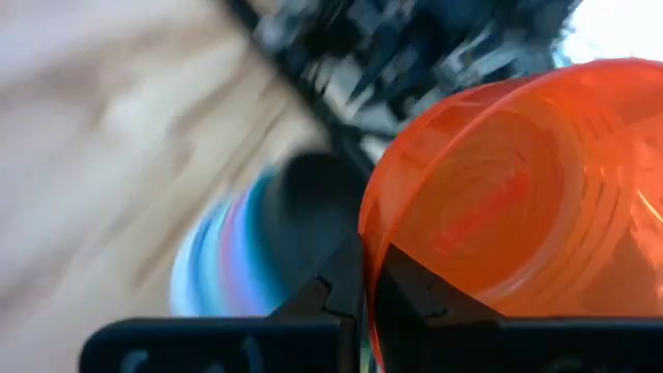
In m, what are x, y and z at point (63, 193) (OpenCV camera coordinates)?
(-0.211, 0.002, 0.258)

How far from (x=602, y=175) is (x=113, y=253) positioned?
1.052ft

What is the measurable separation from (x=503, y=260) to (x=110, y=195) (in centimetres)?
30.1

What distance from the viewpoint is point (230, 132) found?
0.431 m

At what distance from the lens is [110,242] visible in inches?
10.65

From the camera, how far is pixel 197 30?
458mm

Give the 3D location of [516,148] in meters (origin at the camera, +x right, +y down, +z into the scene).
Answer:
(0.070, -0.016, 0.128)

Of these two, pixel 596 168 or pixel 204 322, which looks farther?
pixel 596 168

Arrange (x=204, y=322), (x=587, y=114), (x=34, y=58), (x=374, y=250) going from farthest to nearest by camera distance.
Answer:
(x=34, y=58)
(x=587, y=114)
(x=374, y=250)
(x=204, y=322)

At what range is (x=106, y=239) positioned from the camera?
26.9cm

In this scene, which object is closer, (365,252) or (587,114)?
(365,252)

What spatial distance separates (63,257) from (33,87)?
0.144 m

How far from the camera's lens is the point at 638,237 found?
0.129 m

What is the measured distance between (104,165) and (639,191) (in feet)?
1.173

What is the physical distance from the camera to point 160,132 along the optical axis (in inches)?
13.72

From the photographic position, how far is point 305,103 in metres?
0.614

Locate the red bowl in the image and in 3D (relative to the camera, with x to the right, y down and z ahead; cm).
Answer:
(519, 187), at (7.5, -0.1, 13.5)

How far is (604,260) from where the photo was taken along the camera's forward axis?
0.133m
